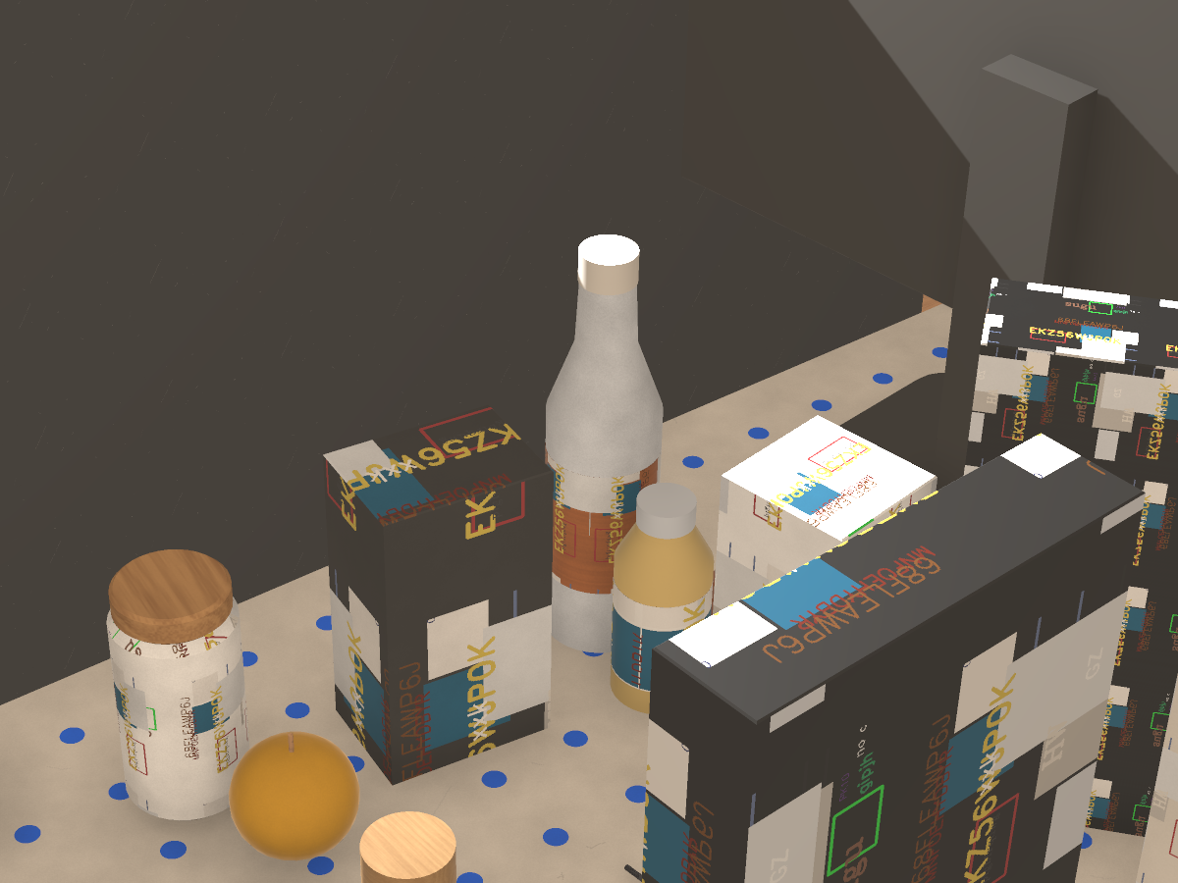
closer: the box near column 440, row 591 or the surface at column 834, row 607:
The surface at column 834, row 607.
the jar near column 178, row 682 range from camera:
3.8 ft.
the bottle near column 599, row 441 camera depth:
4.1 ft.
the surface at column 630, row 540 observed depth:
4.1 ft.
the surface at column 788, row 91/the surface at column 242, row 788 farther from lens:
The surface at column 788, row 91.
the surface at column 1108, row 556 depth:
3.1 ft.
